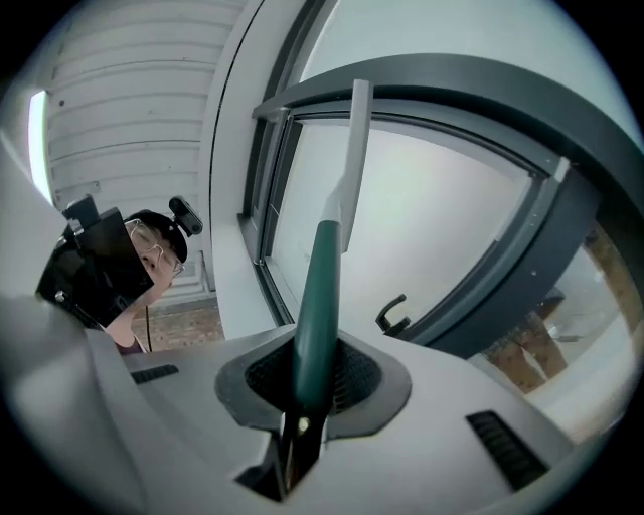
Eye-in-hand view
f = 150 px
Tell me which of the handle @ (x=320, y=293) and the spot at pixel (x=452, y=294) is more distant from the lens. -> spot at pixel (x=452, y=294)
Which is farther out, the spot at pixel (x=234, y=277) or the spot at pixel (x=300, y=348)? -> spot at pixel (x=234, y=277)
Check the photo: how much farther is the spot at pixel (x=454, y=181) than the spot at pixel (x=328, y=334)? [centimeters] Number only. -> 12.5
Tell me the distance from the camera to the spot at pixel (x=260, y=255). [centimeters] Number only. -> 86.8
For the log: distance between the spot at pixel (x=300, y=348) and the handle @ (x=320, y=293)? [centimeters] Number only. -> 3.7
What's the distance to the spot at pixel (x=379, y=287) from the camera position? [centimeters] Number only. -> 36.4
